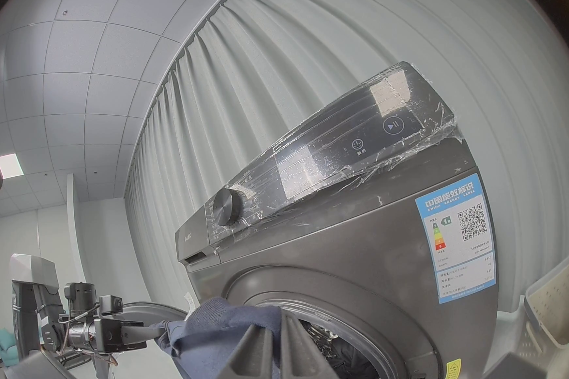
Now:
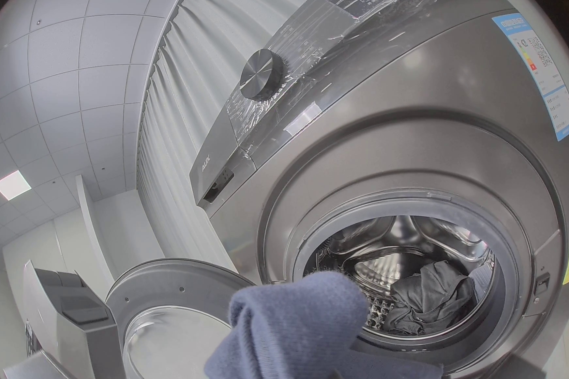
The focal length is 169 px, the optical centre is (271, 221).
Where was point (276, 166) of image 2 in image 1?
[233, 267]
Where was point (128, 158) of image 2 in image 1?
[121, 168]
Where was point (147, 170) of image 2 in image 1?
[137, 185]
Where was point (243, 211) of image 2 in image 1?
[211, 281]
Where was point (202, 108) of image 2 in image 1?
[198, 146]
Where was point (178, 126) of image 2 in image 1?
[173, 155]
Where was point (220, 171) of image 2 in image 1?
[196, 252]
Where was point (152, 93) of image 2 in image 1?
[155, 113]
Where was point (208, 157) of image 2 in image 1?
[190, 235]
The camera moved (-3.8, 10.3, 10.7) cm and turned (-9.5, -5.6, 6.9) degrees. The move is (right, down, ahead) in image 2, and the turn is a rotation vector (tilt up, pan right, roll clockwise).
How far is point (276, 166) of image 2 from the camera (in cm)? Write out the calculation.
Match in image 1: (233, 267)
Lens distortion: small
Corrected for the turn = (233, 267) rotated by (9.5, 5.6, -6.9) degrees = (255, 241)
Disparity in y = 241 - 166 = 75 px
Pixels from centre = 241 - 221 = 20 px
Depth = (focal length · move down - pixels from centre · move ahead) / disparity = (169 · 10.3 - 20 · 10.7) / 75 = (1740.7 - 214) / 75 = 1526.7 / 75 = 20.4 cm
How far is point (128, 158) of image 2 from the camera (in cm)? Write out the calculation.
Match in image 1: (121, 168)
Lens distortion: too large to triangulate
Estimated depth ≈ 258.5 cm
